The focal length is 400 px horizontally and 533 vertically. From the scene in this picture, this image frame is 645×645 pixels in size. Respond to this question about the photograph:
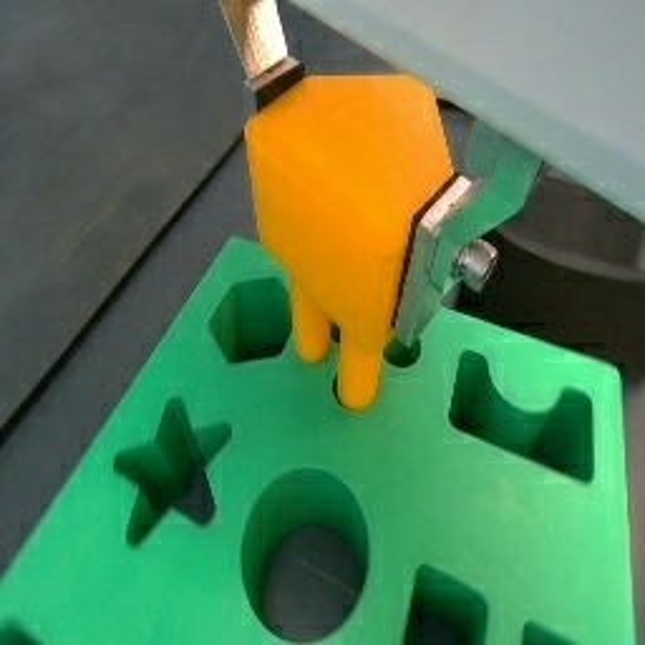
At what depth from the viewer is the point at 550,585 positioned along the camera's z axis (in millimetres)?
148

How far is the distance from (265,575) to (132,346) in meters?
0.162

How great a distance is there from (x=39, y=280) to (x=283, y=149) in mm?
239

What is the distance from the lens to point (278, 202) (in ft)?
0.443

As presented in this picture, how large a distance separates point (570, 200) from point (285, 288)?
8.90 inches

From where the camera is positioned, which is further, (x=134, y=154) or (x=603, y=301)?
(x=134, y=154)

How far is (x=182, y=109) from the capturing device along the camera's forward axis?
37.5 centimetres

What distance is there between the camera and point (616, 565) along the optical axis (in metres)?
0.150

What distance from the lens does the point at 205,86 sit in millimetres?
397

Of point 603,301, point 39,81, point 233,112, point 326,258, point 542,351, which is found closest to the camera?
point 326,258

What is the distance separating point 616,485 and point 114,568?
211mm

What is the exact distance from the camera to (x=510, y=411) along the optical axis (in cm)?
19.1

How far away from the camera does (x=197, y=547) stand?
6.43 inches

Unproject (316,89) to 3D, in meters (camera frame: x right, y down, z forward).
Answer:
(0.000, -0.064, 0.141)

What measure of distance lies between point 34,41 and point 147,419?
9.57 inches

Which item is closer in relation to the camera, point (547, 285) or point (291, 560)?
point (291, 560)

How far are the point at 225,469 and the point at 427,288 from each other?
0.114 metres

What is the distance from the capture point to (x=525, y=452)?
20.7 centimetres

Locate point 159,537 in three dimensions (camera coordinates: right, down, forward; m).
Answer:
(-0.066, 0.068, 0.166)

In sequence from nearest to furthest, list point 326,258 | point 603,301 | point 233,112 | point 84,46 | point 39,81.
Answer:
point 326,258 → point 603,301 → point 39,81 → point 84,46 → point 233,112

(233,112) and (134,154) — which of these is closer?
(134,154)

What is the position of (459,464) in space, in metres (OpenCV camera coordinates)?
(0.064, 0.046, 0.174)

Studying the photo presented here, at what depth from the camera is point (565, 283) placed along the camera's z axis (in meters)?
0.228
